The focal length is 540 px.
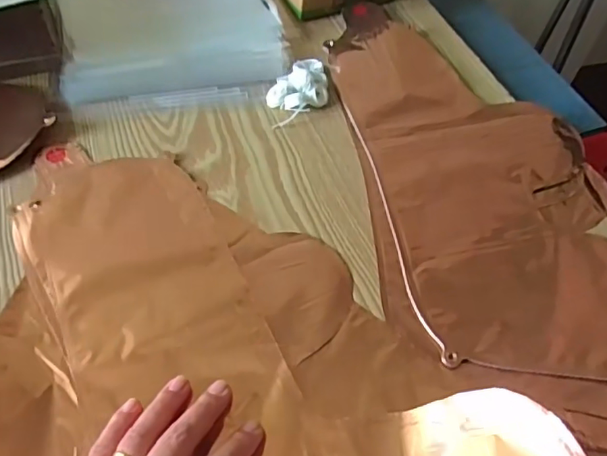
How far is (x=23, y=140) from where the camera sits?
0.455 meters

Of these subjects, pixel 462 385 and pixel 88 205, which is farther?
pixel 88 205

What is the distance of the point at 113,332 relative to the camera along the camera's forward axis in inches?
14.24

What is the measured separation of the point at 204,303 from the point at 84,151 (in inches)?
7.27

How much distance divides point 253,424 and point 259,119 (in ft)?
0.909

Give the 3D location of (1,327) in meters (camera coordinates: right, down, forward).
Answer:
(-0.200, 0.066, 0.357)

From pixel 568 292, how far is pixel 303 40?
35.7 cm

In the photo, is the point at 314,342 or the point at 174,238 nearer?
the point at 314,342

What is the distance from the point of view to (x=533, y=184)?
457 mm

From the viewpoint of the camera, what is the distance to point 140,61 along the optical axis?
20.53 inches

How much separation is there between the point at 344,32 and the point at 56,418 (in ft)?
1.464

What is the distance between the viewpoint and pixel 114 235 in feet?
1.339

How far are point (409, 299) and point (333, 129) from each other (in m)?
0.181

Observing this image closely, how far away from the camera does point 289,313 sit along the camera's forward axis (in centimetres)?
37.5

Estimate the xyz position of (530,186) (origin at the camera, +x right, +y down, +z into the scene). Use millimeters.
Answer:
(191, -35, 455)

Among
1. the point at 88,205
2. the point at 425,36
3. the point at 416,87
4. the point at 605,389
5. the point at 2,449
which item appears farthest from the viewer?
the point at 425,36

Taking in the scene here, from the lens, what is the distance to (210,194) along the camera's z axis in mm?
439

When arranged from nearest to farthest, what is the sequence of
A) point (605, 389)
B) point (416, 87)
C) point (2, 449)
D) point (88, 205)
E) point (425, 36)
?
point (2, 449), point (605, 389), point (88, 205), point (416, 87), point (425, 36)

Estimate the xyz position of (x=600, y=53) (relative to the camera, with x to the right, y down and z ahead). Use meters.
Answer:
(1.133, -0.664, 2.063)

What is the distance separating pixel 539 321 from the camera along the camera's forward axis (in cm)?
38.1

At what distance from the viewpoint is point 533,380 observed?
35.4 cm

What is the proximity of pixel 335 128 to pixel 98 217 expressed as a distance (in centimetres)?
21.8

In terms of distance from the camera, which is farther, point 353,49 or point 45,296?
point 353,49
